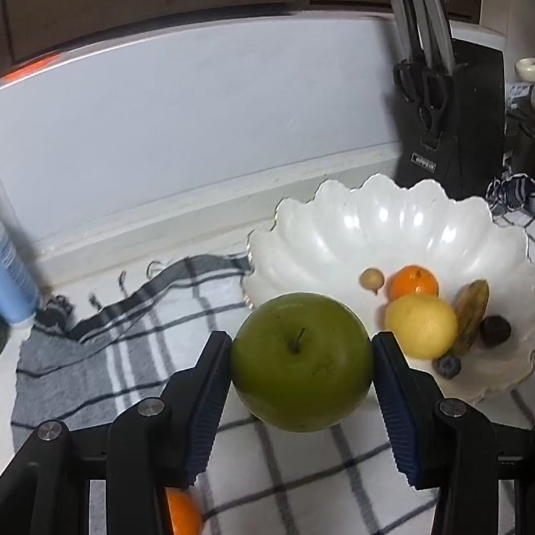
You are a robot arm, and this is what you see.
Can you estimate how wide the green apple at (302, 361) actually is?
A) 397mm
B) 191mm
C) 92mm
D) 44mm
D
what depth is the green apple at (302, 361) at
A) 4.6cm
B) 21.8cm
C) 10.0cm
C
